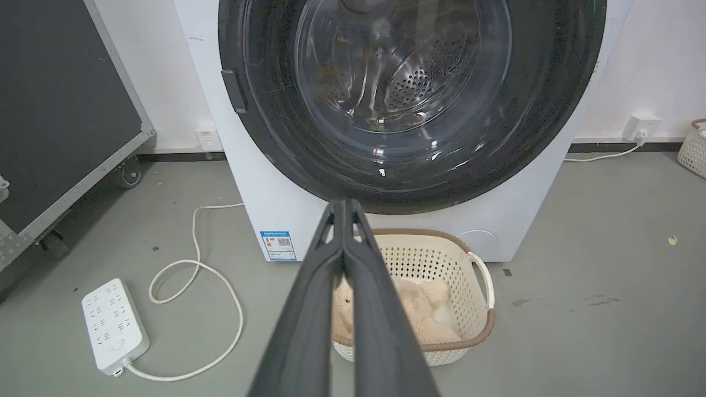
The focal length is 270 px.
Which is further into the scene, the spot at pixel (307, 32) or the black wheeled case at pixel (55, 110)?
black wheeled case at pixel (55, 110)
Which is further into the scene, the spot at pixel (200, 154) or the spot at pixel (540, 89)?
spot at pixel (200, 154)
Which is further into the scene, the spot at pixel (235, 136) or the spot at pixel (269, 307)?
spot at pixel (269, 307)
